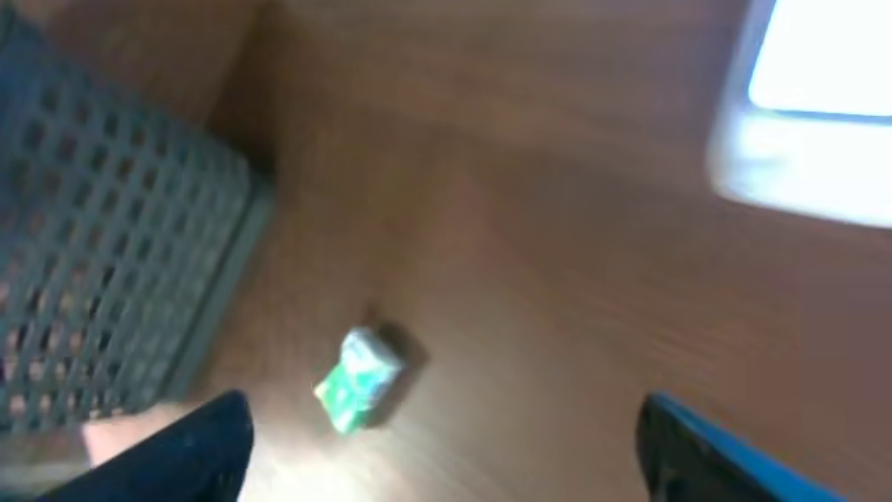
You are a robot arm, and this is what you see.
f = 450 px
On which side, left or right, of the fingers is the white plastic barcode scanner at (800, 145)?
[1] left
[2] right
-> [2]
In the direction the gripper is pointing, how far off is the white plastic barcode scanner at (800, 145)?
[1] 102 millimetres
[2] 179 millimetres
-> [2]
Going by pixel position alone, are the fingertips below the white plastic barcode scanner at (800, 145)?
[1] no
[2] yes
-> [2]
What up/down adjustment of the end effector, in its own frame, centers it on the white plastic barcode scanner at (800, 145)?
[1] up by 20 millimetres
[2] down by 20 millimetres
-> [1]
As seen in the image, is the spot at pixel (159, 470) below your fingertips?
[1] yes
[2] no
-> [1]
